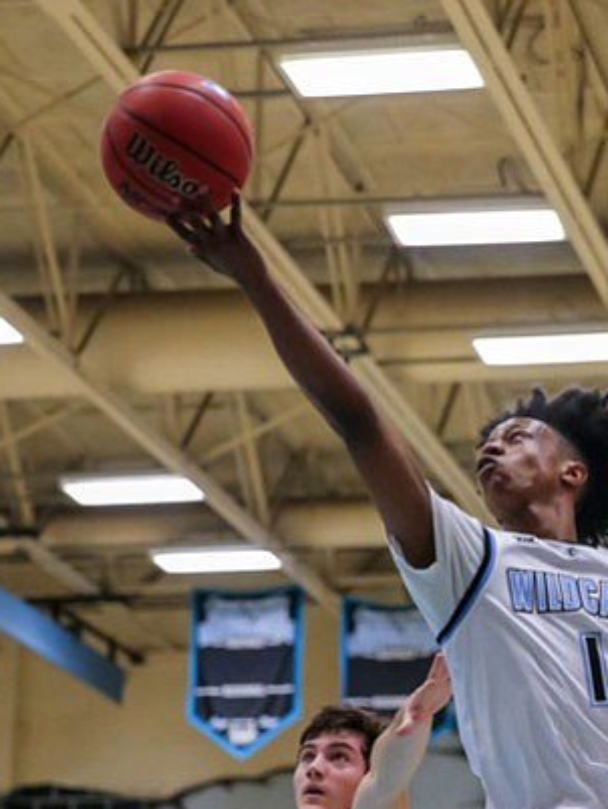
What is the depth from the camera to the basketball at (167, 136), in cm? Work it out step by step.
Edges: (100, 145), (254, 145)
Physical size across the line of sight ≈ 30.1 cm
Apparent size = 254 - 100 = 154 px
Focal length ≈ 2440 px
Distance = focal length × physical size / apparent size = 2440 × 30.1 / 154 = 476.9 cm
